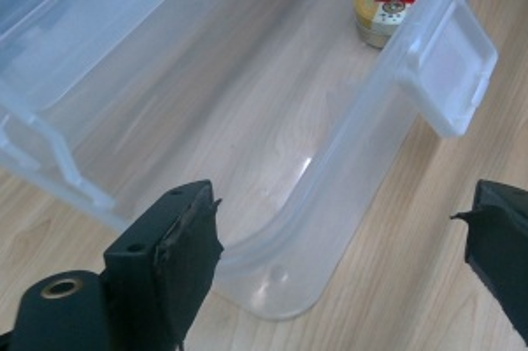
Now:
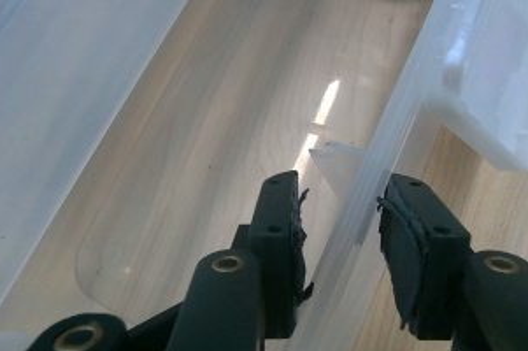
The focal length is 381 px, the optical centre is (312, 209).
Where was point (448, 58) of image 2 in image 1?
[410, 49]
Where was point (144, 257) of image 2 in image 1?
hidden
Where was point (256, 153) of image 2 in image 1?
[274, 142]
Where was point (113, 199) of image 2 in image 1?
[152, 165]
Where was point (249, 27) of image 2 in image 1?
[279, 60]
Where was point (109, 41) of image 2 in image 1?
[167, 58]
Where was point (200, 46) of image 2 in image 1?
[239, 69]
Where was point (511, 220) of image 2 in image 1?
[456, 196]
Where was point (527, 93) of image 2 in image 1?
[463, 96]
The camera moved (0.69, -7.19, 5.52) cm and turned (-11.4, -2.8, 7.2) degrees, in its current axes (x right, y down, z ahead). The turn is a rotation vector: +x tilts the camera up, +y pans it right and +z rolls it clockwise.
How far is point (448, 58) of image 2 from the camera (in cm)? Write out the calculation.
Same point in image 1: (410, 49)
Lens distortion: small
Corrected for the turn = (410, 49) rotated by (11.4, 2.8, -7.2) degrees = (414, -67)
Disparity in y = -67 - 58 = -125 px
Pixels from centre = -67 - 209 = -276 px
Depth = (focal length · move down - pixels from centre · move ahead) / disparity = (381 · (-7.19) - (-276) · 5.52) / (-125) = (-2739.39 - (-1523.52)) / (-125) = -1215.87 / (-125) = 9.7 cm
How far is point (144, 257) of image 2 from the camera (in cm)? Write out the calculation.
Same point in image 1: hidden, so can't triangulate
Depth ≈ 21.8 cm
